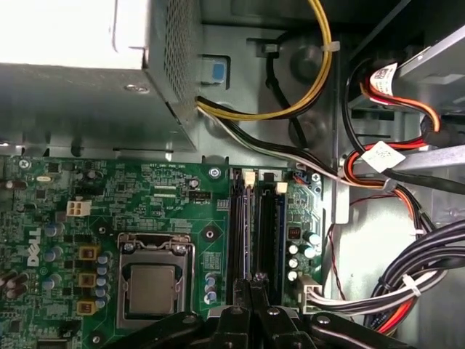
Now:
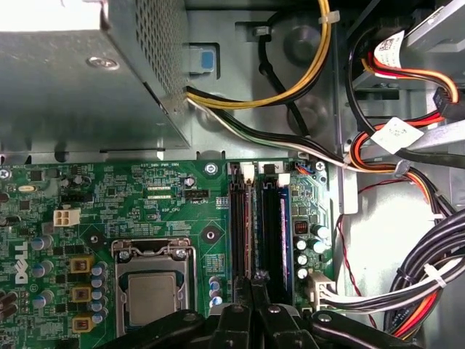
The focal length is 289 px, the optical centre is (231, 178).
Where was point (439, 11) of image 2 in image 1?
[427, 50]
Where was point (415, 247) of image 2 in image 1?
[396, 259]
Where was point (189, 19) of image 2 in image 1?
[204, 32]
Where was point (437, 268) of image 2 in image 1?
[414, 279]
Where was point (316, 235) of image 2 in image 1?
[308, 241]
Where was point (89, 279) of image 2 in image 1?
[94, 266]
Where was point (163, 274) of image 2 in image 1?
[164, 267]
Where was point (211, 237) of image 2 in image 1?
[210, 236]
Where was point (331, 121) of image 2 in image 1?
[329, 136]
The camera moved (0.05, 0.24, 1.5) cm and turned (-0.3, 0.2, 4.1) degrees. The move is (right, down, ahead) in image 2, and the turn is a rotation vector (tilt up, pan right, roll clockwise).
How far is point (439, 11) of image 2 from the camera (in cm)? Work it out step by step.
Match in image 1: (427, 50)
Lens distortion: small
Corrected for the turn = (427, 50) rotated by (0.3, -0.2, -4.1) degrees = (416, 35)
Shift in y = 35 − 11 = 24 px
Pixels from centre = 35 − 178 = -143 px
Depth = (focal length × move down − pixels from centre × move ahead) ÷ shift = (289 × 0.24 − (-143) × 1.5) ÷ 24 = (69.36 − (-214.5)) ÷ 24 = 283.86 ÷ 24 = 11.8 cm
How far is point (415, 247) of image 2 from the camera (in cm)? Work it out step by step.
Match in image 1: (396, 259)
Lens distortion: small
Corrected for the turn = (396, 259) rotated by (0.3, -0.2, -4.1) degrees = (400, 245)
Shift in x = 400 − 415 = -15 px
Pixels from centre = 400 − 231 = 169 px
Depth = (focal length × move right − pixels from centre × move ahead) ÷ shift = (289 × 0.05 − 169 × 1.5) ÷ (-15) = (14.45 − 253.5) ÷ (-15) = -239.05 ÷ (-15) = 15.9 cm
